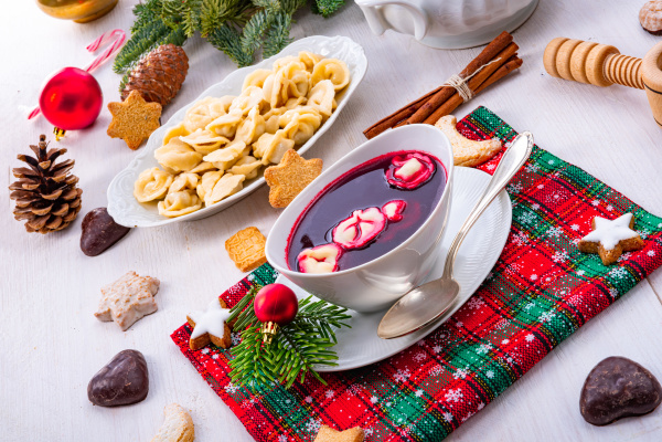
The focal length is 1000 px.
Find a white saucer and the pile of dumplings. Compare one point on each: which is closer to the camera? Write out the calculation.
White saucer: at (466, 273), depth: about 70.0 cm
Pile of dumplings: at (242, 134), depth: about 86.0 cm
Compare the depths: 70.0 < 86.0
Answer: white saucer
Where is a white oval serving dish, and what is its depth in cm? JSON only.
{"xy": [226, 86], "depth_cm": 93.7}
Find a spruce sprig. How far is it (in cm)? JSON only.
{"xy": [285, 344], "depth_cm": 69.6}
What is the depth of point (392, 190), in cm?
70.4
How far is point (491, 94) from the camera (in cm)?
85.8
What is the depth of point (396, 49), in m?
0.94
